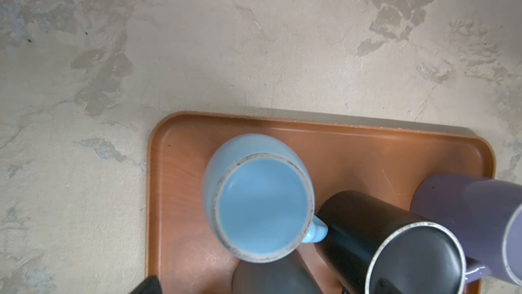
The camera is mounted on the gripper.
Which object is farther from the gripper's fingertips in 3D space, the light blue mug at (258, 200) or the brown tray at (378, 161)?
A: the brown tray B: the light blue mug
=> A: the brown tray
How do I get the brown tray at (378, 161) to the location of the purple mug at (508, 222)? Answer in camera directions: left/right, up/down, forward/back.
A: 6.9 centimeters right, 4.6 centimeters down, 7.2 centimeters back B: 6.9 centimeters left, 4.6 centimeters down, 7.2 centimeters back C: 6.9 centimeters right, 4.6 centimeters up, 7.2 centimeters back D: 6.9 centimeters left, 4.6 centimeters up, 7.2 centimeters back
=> A: 6.9 centimeters right, 4.6 centimeters down, 7.2 centimeters back
